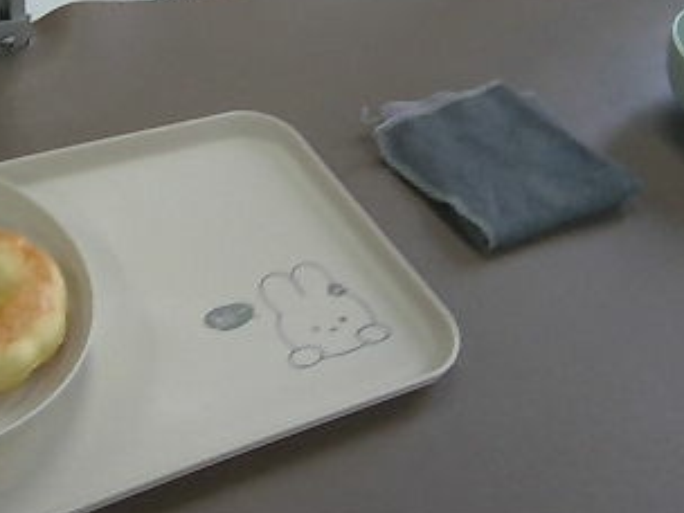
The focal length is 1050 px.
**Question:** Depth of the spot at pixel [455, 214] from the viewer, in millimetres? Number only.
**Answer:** 689

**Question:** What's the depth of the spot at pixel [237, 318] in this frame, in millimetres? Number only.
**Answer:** 590

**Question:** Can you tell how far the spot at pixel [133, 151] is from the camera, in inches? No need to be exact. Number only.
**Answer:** 26

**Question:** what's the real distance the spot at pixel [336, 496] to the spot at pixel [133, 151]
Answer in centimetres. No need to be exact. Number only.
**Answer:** 27

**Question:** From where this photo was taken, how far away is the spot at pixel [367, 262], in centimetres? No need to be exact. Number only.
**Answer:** 64

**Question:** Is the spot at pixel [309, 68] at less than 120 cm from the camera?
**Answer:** Yep.

